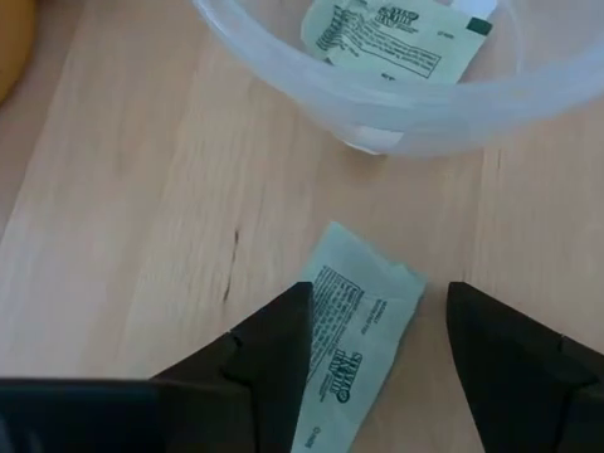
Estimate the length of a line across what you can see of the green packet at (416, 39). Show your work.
Physical span ≈ 5.2 cm
Endpoints: (302, 34), (482, 43)
Span in the image = √((482 − 302)² + (43 − 34)²) = 180 px
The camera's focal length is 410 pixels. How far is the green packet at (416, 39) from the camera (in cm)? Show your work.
Depth = focal length × physical span ÷ span in the image = 410 × 5.2 ÷ 180 = 11.8 cm
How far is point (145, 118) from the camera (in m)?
0.127
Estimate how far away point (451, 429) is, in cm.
10.0
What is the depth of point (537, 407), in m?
0.061
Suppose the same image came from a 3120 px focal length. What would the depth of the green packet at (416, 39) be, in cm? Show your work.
Depth = focal length × physical span ÷ span in the image = 3120 × 5.2 ÷ 180 = 90.1 cm
